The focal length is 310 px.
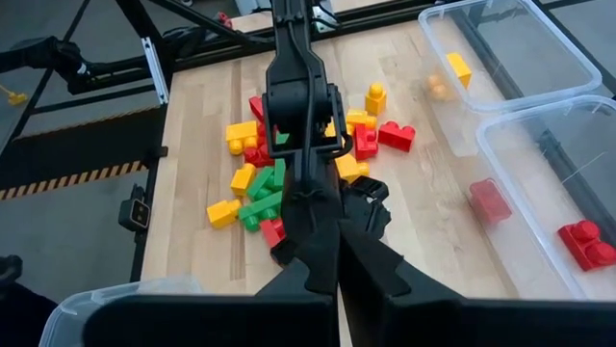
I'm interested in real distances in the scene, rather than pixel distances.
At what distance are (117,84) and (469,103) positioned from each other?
0.858 meters

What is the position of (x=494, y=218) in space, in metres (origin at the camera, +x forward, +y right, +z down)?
(0.449, 0.269, 0.063)

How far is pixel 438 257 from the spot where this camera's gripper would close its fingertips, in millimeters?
424

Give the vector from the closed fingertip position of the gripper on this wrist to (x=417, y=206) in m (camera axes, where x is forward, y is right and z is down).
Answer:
(0.413, 0.172, 0.035)

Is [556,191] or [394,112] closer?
[556,191]

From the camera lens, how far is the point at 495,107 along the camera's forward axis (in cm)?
42.0

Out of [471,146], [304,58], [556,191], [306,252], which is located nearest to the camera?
[306,252]

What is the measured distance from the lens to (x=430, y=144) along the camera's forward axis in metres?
0.584

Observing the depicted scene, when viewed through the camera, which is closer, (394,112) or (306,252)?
(306,252)

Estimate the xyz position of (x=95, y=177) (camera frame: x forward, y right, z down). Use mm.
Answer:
(1778, -1232, 15)

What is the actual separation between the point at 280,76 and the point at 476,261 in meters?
0.394

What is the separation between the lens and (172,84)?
2.581 ft

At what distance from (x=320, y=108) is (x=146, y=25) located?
628mm

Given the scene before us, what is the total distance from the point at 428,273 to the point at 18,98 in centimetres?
302.7

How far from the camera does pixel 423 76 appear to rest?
2.224ft

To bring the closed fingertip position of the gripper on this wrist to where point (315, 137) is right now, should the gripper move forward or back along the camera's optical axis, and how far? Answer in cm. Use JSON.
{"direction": "forward", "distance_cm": 19.6}

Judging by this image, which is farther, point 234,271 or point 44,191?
point 44,191

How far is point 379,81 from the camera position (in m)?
0.688

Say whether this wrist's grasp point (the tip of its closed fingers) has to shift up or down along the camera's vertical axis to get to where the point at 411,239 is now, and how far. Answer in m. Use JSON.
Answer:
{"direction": "down", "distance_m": 0.084}

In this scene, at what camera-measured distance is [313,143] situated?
0.986 ft

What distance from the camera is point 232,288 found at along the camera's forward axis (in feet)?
1.620

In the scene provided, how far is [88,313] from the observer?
0.376 m

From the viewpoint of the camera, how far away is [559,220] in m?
0.475

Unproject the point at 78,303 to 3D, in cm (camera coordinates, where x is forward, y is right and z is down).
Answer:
(36.4, -27.4, 15.2)

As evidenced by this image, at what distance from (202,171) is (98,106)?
2.028 metres

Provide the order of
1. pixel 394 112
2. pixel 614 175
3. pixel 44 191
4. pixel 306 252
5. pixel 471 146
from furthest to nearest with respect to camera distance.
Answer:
1. pixel 44 191
2. pixel 394 112
3. pixel 471 146
4. pixel 614 175
5. pixel 306 252

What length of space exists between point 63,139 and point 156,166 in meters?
1.866
